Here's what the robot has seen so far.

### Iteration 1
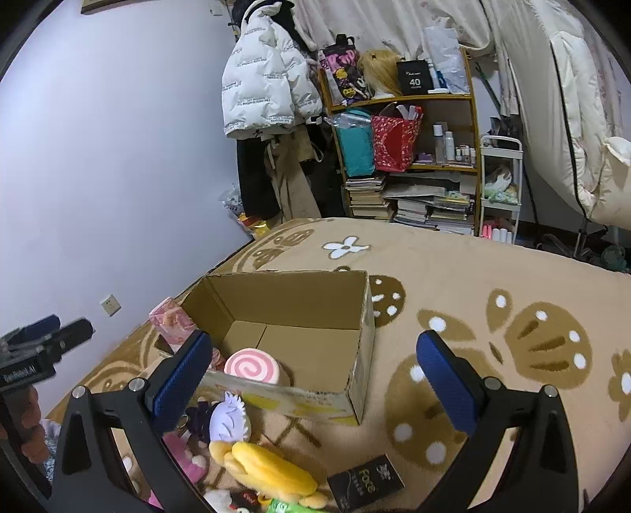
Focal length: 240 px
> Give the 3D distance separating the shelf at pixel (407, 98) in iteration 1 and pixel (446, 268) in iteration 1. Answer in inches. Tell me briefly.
~32.8 inches
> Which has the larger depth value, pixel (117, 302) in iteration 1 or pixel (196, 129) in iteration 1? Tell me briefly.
Looks like pixel (196, 129) in iteration 1.

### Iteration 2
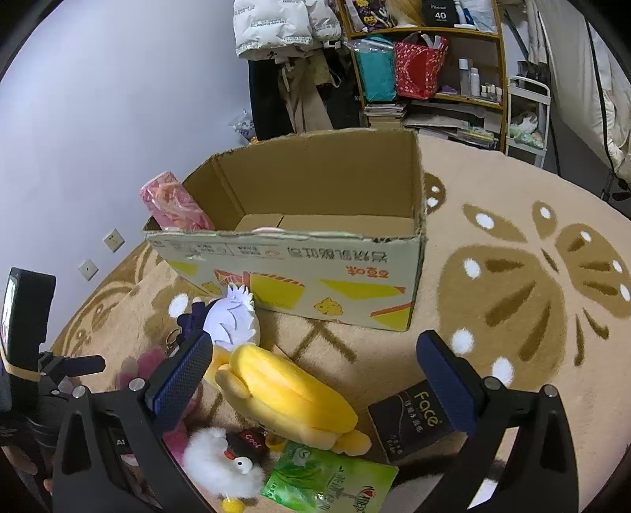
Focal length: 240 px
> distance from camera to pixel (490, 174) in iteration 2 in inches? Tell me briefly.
Estimated at 12.0 inches.
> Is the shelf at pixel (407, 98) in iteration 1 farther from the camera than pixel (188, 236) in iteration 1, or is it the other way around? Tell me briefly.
Probably pixel (188, 236) in iteration 1.
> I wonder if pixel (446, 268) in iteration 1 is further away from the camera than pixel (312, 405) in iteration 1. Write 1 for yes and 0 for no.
1
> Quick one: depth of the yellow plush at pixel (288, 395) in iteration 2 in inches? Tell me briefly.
I'd say 4.2 inches.
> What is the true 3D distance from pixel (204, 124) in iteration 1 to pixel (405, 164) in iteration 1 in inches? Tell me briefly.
Close to 42.5 inches.
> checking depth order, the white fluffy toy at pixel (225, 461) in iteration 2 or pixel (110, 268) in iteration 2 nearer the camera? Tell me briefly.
The white fluffy toy at pixel (225, 461) in iteration 2 is nearer.
